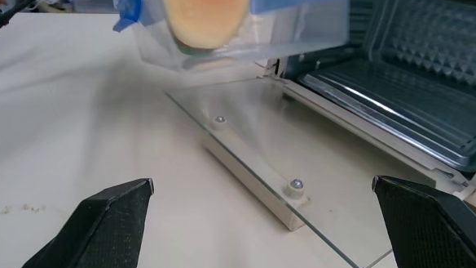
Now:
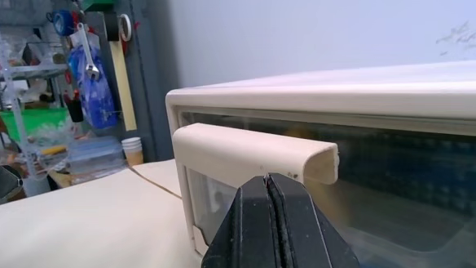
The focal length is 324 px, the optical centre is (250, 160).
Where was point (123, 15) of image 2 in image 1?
out of view
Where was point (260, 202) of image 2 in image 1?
on the gripper
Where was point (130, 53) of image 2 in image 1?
out of view
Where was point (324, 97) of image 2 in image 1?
out of view
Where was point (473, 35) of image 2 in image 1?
out of view
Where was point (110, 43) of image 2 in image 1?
out of view
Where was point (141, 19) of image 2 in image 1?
out of view
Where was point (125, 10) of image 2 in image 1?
out of view
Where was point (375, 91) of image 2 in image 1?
out of view
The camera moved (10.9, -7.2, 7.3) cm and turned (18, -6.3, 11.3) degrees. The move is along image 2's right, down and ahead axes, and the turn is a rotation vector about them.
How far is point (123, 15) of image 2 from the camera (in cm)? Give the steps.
In image 1: out of view, so can't triangulate
Estimated depth ~ 100.1 cm
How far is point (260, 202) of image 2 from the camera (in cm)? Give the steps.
In image 1: it moves with the camera, so can't triangulate
Estimated depth ~ 7.6 cm
